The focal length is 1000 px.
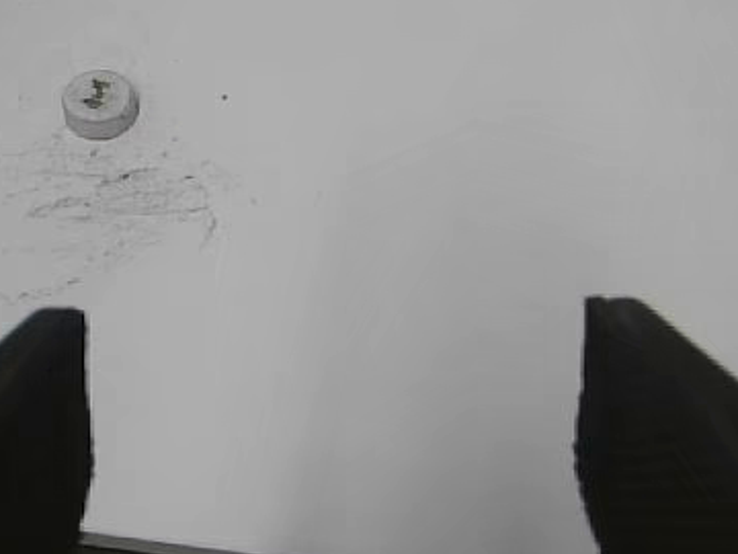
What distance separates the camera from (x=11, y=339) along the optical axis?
10.7 cm

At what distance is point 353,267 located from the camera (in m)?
0.400

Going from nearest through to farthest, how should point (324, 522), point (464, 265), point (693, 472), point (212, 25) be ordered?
1. point (693, 472)
2. point (324, 522)
3. point (464, 265)
4. point (212, 25)

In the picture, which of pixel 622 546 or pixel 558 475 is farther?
pixel 558 475

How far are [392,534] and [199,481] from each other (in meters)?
0.068

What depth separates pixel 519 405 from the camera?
0.377m

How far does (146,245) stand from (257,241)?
0.044 meters

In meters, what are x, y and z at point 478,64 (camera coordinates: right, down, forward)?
(0.051, -0.098, 0.457)

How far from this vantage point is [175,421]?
14.37 inches

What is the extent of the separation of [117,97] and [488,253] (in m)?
0.169

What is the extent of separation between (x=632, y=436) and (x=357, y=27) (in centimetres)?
38.4

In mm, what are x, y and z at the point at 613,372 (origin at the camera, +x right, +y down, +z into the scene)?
(26, 10, 108)

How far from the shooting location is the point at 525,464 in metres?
0.366

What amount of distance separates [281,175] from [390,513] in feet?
0.477

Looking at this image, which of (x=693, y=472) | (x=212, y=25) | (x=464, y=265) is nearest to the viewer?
(x=693, y=472)

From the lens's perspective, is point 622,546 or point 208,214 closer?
point 622,546

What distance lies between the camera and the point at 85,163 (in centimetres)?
41.6

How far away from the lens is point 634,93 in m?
0.454

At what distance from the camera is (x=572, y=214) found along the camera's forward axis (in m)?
0.420

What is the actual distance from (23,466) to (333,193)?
32.4 cm

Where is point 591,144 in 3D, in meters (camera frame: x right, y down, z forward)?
(0.097, -0.058, 0.438)

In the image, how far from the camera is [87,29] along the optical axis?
1.480ft

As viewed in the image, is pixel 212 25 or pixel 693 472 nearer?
pixel 693 472
